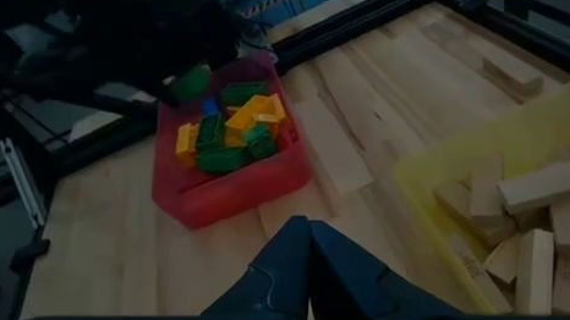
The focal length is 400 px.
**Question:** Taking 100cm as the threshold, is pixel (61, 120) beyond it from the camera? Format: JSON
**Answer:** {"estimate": false}

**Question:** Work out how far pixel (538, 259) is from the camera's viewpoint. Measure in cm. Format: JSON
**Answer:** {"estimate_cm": 29.1}

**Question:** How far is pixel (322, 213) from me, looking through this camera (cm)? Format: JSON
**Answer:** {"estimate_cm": 43.6}

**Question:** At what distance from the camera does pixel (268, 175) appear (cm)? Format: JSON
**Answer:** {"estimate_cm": 44.9}

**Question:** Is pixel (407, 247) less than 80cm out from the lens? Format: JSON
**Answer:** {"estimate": true}

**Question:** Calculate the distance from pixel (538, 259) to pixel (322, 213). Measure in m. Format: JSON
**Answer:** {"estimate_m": 0.205}

